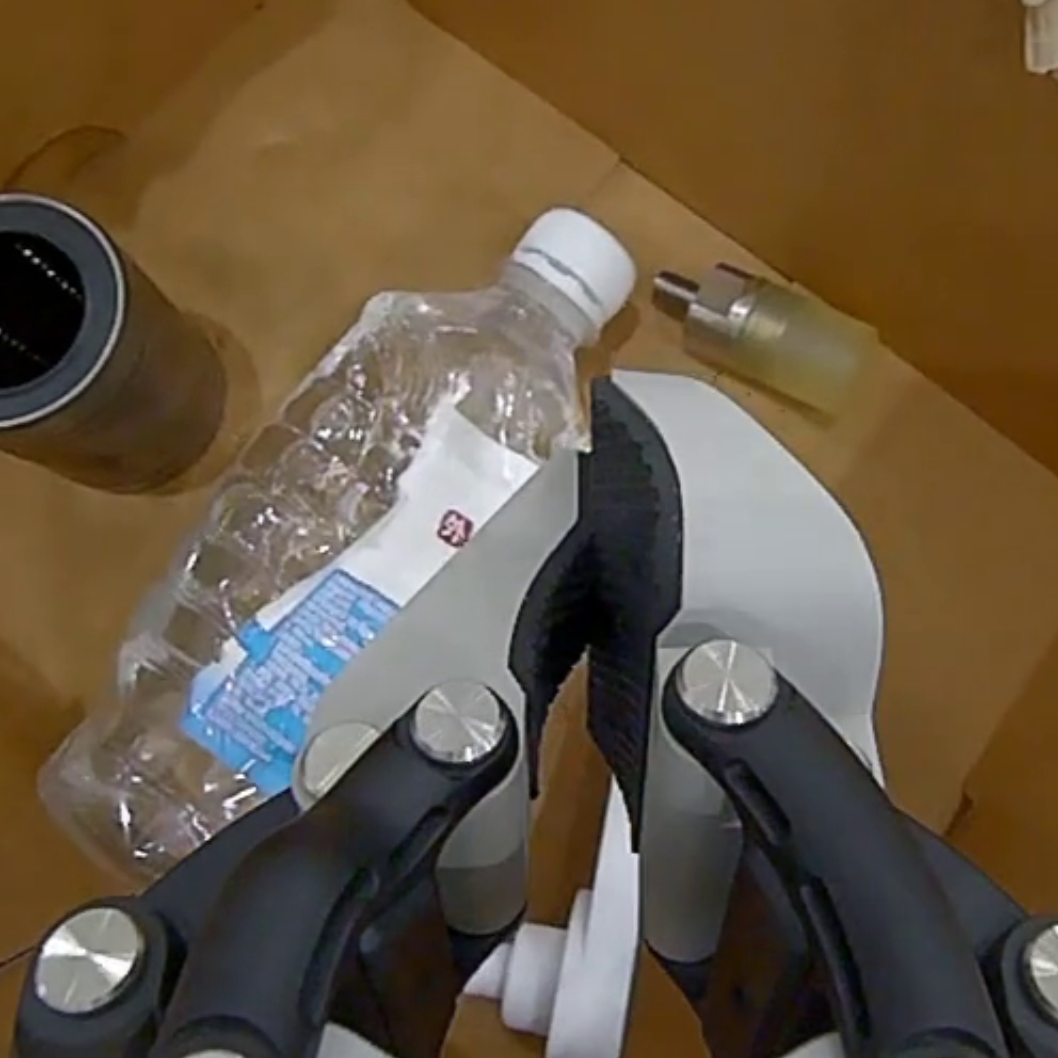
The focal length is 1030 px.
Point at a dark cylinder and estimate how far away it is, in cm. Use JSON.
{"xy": [24, 331], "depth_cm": 23.3}
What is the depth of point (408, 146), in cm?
29.7
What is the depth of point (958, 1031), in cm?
6.3
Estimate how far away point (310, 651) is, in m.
0.215
